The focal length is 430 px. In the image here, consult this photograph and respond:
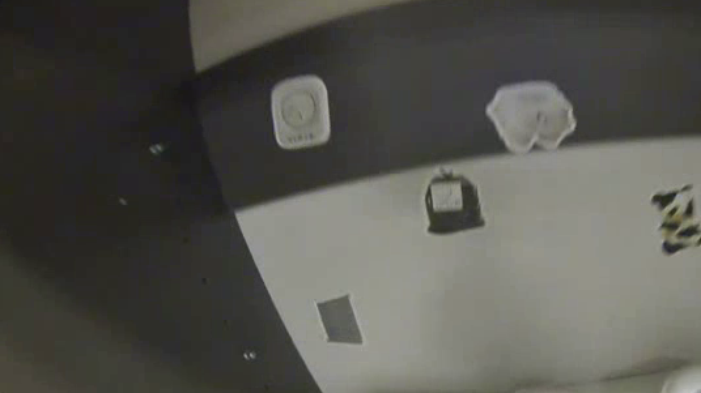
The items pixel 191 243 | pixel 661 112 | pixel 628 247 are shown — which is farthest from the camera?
pixel 191 243

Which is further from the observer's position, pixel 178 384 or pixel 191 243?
pixel 191 243

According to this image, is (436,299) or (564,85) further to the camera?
(436,299)

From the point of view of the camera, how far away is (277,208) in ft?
0.940

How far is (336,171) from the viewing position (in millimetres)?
265

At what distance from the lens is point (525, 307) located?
0.244 metres

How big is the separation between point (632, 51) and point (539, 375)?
0.259m

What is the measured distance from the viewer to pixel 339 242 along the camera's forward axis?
27.8 centimetres

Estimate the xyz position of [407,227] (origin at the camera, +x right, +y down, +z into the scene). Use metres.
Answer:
(0.035, 0.022, 0.259)

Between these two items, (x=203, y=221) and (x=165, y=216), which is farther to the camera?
(x=203, y=221)

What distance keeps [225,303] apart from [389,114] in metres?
0.167

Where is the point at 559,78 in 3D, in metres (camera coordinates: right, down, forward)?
(0.106, -0.080, 0.203)

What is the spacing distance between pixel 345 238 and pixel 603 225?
16.3 cm

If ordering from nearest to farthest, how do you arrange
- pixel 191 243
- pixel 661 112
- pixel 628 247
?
pixel 661 112 → pixel 628 247 → pixel 191 243

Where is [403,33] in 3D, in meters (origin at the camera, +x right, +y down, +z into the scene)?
(0.022, -0.110, 0.230)

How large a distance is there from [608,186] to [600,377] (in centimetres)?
16.6

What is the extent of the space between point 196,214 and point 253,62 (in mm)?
116

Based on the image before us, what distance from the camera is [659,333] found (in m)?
0.211

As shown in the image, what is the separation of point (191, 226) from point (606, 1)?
28.1 cm

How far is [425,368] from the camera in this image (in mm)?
285

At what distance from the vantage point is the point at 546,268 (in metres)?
0.232

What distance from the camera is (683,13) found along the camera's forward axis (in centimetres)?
16.3

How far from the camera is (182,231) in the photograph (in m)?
0.244
